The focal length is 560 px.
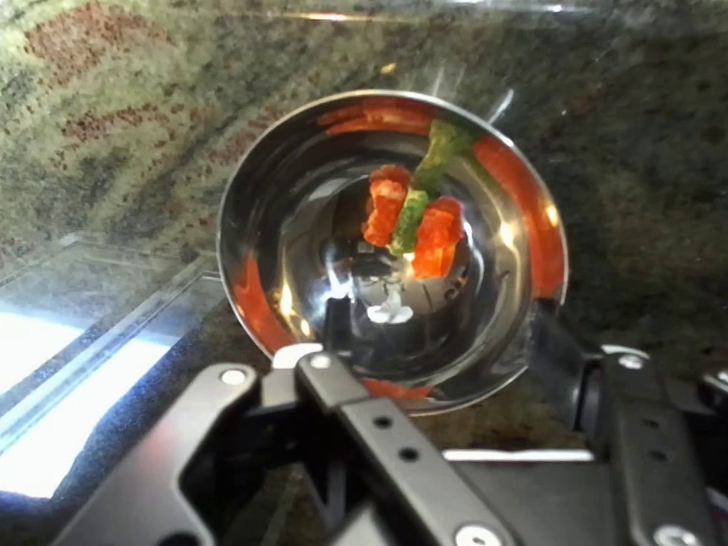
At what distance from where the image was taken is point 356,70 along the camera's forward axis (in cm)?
22.6

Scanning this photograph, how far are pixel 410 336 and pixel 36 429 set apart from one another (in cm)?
30.1

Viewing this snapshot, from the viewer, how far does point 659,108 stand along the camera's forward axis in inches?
8.17

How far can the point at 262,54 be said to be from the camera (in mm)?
231

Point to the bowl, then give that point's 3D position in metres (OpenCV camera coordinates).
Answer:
(301, 221), at (-0.025, -0.020, 0.216)

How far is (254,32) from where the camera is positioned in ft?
0.749

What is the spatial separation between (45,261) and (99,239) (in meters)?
0.043

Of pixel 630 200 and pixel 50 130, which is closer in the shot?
pixel 630 200

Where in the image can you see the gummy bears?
(409, 222)

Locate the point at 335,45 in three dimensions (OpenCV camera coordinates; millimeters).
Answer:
(-12, -91, 223)

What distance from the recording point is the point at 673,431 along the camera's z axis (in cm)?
9.7

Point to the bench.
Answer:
(665, 212)

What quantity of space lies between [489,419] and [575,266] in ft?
0.298

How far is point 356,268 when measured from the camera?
0.226 meters

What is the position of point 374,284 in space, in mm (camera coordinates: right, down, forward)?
(4, 5, 225)

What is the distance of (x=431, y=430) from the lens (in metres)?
0.292

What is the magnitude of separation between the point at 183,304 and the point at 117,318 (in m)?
0.047

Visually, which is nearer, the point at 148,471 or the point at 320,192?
the point at 148,471

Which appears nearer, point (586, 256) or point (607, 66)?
point (607, 66)

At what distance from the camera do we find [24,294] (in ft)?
1.054
